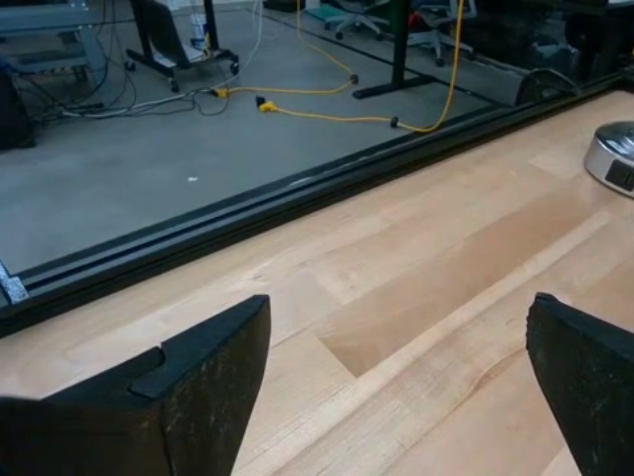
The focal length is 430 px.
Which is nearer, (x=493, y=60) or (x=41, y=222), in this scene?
(x=41, y=222)

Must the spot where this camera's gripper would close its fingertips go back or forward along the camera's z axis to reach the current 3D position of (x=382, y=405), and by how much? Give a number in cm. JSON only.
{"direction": "forward", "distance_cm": 12.2}

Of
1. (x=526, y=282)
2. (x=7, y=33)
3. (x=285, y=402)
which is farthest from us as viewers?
(x=7, y=33)

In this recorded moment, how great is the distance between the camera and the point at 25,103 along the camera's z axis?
254.0cm

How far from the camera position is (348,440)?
0.22 metres

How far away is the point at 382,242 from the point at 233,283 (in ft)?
0.39

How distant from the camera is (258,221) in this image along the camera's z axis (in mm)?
349

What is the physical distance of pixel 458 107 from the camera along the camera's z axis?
266.0 centimetres

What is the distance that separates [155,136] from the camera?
2.30 m

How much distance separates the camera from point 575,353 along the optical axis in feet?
0.26

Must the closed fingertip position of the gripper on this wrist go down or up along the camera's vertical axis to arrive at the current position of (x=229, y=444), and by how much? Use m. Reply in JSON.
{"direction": "down", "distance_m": 0.020}

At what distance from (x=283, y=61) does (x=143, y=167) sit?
1671 mm

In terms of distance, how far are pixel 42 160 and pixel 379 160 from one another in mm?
2154

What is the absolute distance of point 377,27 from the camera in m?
3.82

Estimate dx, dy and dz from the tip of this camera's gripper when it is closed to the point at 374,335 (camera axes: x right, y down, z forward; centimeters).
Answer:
(1.5, 4.1, 15.9)

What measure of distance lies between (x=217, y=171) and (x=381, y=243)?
1.80 m

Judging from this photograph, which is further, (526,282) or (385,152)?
(385,152)

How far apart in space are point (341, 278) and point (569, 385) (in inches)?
8.98

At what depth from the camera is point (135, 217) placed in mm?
1758

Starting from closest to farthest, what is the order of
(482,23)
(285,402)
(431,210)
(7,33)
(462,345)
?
(285,402) < (462,345) < (431,210) < (7,33) < (482,23)

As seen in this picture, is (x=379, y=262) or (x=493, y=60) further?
(x=493, y=60)

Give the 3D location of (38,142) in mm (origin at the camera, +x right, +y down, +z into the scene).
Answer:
(-1347, -467, 2226)

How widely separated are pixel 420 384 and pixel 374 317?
2.14 inches

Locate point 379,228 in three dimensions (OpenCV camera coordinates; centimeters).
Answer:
(5.3, -0.8, 35.2)

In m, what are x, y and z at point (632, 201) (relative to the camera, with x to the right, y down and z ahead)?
(0.301, -0.035, 0.378)

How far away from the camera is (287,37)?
3.75 m

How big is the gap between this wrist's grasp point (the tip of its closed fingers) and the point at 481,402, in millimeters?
156
